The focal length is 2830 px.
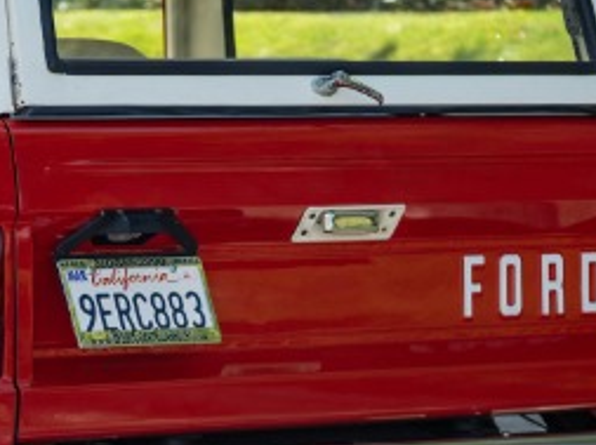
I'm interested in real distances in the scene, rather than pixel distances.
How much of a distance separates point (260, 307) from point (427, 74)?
0.73 metres

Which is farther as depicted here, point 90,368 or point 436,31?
point 436,31

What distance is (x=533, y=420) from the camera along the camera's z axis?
6261 millimetres

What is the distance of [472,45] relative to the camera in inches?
251

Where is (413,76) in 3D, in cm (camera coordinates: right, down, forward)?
(25, -31, 606)

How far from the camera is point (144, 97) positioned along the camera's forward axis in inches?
224

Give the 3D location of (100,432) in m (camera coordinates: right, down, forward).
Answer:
(-0.38, 0.40, 5.44)

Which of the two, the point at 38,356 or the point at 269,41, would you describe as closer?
the point at 38,356

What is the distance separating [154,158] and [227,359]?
433 millimetres

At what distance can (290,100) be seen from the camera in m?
5.86

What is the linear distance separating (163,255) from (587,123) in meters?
1.14

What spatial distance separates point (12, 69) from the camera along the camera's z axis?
18.0 feet

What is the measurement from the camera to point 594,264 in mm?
6136

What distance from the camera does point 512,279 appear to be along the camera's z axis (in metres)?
6.04

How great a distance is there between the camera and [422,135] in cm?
592

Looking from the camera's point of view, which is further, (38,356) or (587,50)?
(587,50)

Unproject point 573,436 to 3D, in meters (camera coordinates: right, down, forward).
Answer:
(0.57, 0.45, 5.92)

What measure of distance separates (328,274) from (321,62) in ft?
1.55

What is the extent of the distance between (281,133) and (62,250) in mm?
585

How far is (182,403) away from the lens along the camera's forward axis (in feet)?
18.2

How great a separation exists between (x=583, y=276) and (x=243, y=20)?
1.19 meters
